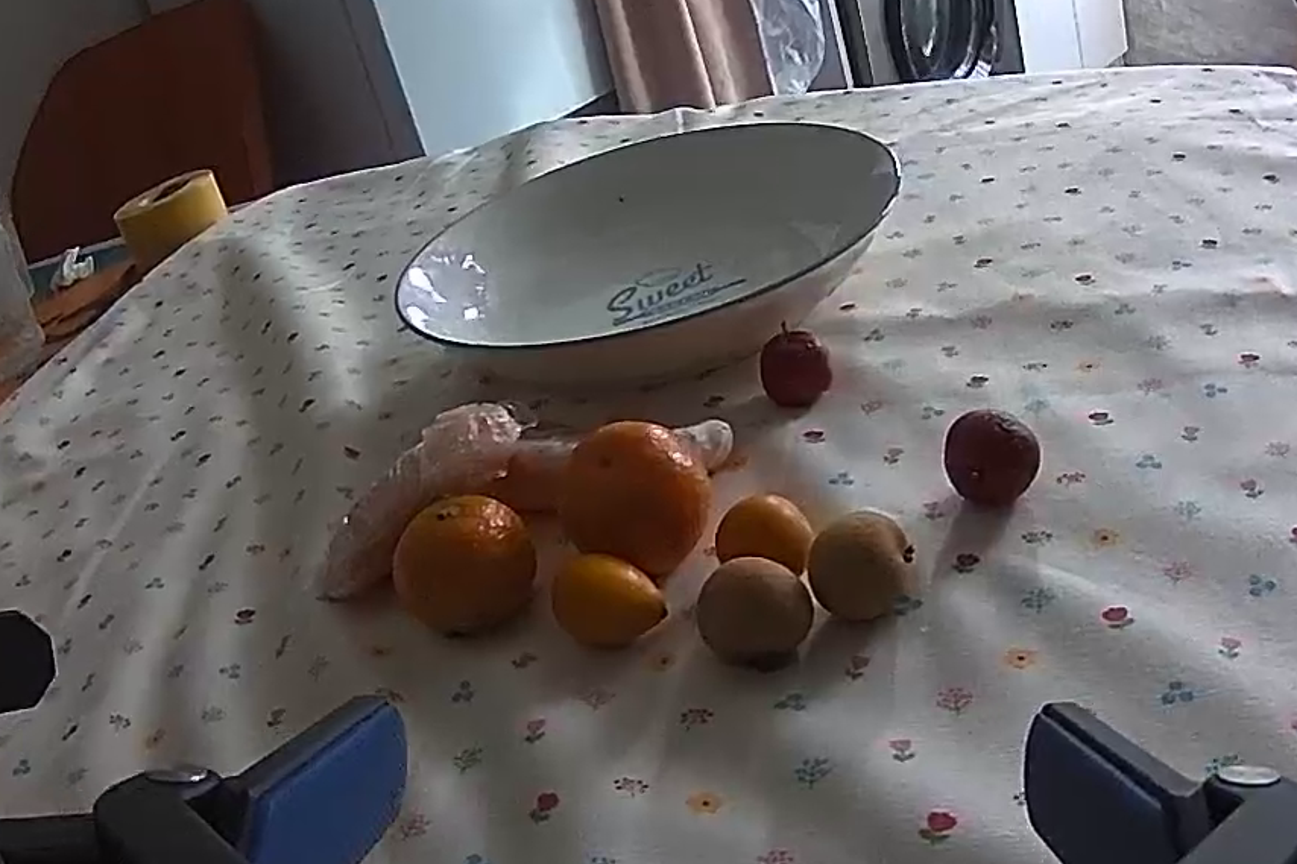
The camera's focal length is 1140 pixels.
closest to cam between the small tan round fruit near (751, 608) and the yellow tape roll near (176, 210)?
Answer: That would be the small tan round fruit.
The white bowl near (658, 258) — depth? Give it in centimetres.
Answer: I'd estimate 48.6 centimetres.
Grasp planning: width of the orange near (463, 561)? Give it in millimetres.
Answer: That'd be about 40 millimetres.
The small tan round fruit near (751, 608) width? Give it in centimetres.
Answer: Something like 2.7 centimetres.
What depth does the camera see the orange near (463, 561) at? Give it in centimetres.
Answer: The depth is 29.5 centimetres.
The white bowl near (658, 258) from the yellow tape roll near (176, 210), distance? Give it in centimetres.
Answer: Roughly 41.8 centimetres in a straight line.
